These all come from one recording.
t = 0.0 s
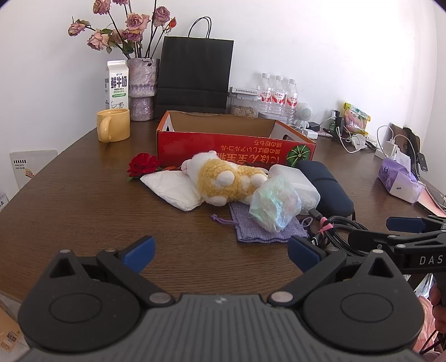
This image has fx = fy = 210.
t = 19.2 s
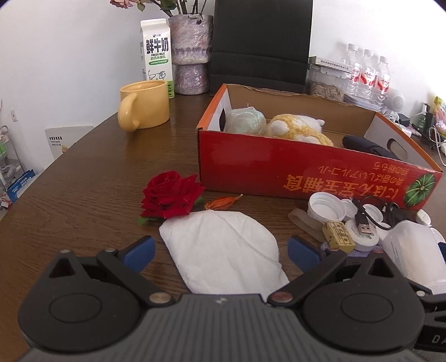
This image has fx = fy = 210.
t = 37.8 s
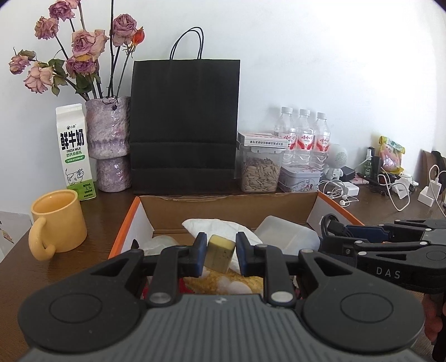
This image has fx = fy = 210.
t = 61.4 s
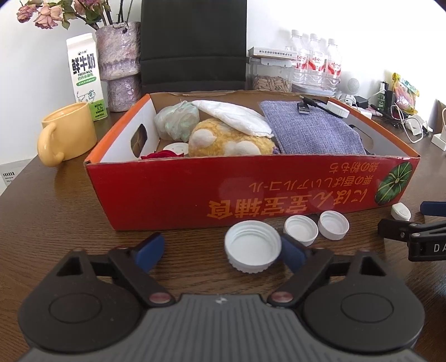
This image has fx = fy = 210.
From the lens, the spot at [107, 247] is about 15 centimetres away.
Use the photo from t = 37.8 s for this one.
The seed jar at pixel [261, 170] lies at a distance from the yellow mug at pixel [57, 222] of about 45 centimetres.
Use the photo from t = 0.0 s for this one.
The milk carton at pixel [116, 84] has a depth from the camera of 57 centimetres.
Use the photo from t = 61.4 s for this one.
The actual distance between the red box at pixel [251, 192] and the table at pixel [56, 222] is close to 20 centimetres.
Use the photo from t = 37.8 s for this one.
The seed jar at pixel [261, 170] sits 50 centimetres from the camera.
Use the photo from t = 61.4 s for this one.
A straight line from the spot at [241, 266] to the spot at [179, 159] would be 8 centimetres long.
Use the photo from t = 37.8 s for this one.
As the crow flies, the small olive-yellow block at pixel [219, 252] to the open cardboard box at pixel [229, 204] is 21 centimetres.
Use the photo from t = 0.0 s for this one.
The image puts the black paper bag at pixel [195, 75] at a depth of 66 centimetres.
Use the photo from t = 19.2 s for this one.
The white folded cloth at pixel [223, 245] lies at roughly 16 centimetres from the camera.
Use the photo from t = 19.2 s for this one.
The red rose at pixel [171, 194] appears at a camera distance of 17 centimetres.
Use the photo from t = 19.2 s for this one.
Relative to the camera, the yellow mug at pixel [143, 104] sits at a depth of 33 centimetres.
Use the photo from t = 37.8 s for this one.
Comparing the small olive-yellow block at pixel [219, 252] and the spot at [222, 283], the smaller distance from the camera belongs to the small olive-yellow block at pixel [219, 252].
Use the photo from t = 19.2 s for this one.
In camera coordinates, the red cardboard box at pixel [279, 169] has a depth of 19 centimetres.
